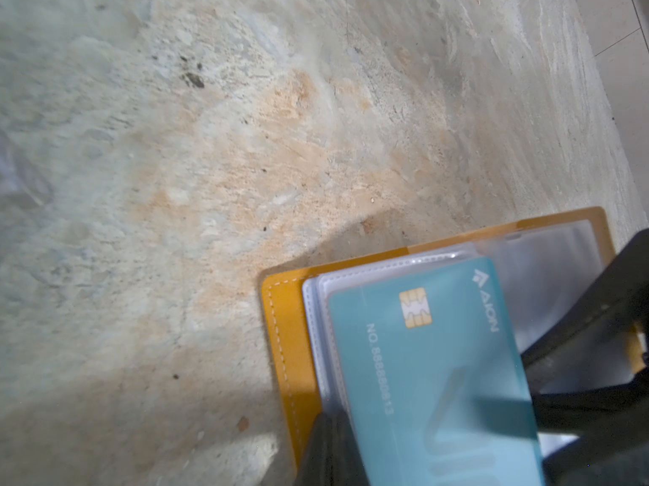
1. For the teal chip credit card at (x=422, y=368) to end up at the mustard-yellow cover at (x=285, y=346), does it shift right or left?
Left.
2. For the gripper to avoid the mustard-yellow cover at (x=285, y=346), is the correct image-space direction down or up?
Down.
